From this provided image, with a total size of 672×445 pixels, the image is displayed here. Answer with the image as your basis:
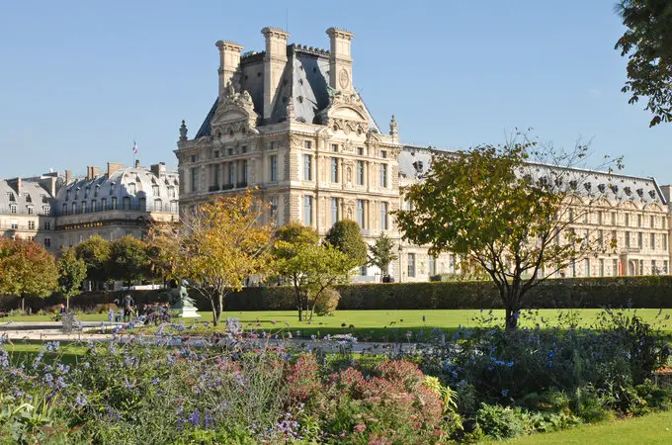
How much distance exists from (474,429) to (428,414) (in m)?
1.28

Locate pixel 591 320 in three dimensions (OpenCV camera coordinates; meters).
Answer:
(8.35, 3.22, 32.09)

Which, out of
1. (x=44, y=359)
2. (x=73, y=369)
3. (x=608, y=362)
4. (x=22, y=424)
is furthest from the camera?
(x=44, y=359)

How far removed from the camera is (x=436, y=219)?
2495 centimetres

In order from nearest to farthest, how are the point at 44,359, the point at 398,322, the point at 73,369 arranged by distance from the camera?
the point at 73,369
the point at 44,359
the point at 398,322

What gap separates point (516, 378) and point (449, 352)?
1.05m

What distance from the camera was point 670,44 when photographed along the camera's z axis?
1633 centimetres

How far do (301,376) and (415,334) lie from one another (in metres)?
13.8

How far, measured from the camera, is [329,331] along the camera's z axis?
29625 millimetres

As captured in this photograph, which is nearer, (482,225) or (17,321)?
(482,225)

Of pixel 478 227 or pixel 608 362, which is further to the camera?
pixel 478 227

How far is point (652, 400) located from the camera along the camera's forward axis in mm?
13562

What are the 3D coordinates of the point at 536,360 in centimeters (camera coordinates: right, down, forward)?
(270, 186, 1324)

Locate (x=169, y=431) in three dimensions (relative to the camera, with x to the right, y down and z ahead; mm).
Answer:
(-1577, 1980, 9297)

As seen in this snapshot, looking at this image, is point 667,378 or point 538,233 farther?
point 538,233

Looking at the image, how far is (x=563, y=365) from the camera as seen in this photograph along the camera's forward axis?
13203mm

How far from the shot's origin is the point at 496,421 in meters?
11.7

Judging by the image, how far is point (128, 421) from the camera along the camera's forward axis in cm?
982

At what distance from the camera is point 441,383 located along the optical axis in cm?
1236

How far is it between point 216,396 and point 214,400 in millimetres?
211

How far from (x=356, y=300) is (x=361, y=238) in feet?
67.2

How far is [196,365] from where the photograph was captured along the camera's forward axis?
35.1 ft

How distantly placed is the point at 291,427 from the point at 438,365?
11.3ft
